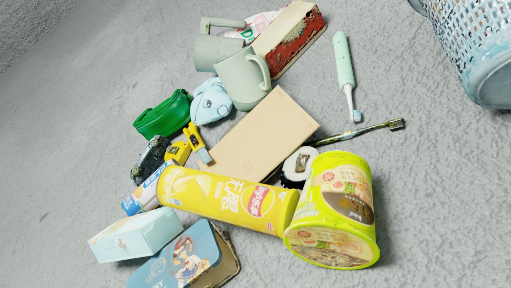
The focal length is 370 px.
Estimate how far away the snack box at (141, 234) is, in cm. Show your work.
Opposite edges: (91, 250), (181, 224)
Physical size ~ 16.2 cm
Size in the image = sqrt((181 - 91)**2 + (250 - 224)**2) = 94 px
Depth = focal length * physical size / size in the image = 370 * 16.2 / 94 = 63.8 cm
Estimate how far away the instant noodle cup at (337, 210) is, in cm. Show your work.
Opposite edges: (332, 150), (332, 269)
Physical size ~ 14.9 cm
Size in the image = 269 - 150 = 119 px
Depth = focal length * physical size / size in the image = 370 * 14.9 / 119 = 46.3 cm
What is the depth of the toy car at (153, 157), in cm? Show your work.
Opposite edges: (165, 137), (134, 185)
Physical size ~ 12.1 cm
Size in the image = sqrt((165 - 134)**2 + (185 - 137)**2) = 57 px
Depth = focal length * physical size / size in the image = 370 * 12.1 / 57 = 78.5 cm
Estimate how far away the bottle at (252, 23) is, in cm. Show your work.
Opposite edges: (226, 36), (284, 6)
Physical size ~ 15.3 cm
Size in the image = sqrt((284 - 226)**2 + (36 - 6)**2) = 65 px
Depth = focal length * physical size / size in the image = 370 * 15.3 / 65 = 87.1 cm
